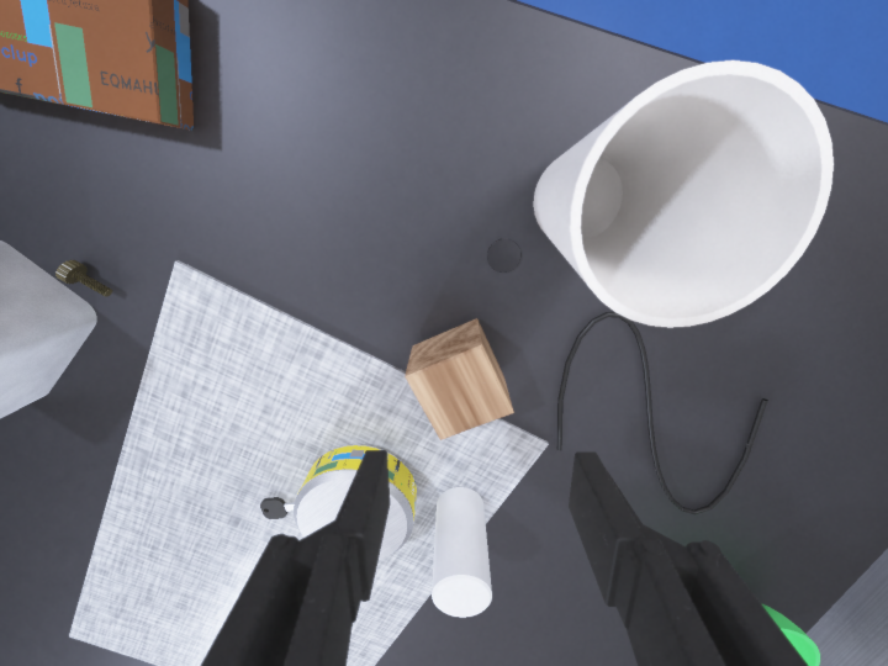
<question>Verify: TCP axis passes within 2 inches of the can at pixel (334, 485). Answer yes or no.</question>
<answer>No.</answer>
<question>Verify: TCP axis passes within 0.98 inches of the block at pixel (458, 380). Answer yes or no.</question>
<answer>Yes.</answer>
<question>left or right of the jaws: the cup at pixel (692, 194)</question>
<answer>right</answer>
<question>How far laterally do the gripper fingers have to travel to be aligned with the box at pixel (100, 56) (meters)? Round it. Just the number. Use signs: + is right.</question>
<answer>-0.18</answer>
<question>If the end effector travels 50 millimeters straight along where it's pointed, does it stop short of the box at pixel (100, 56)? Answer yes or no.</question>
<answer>Yes.</answer>
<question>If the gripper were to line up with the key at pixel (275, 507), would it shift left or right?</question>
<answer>left</answer>
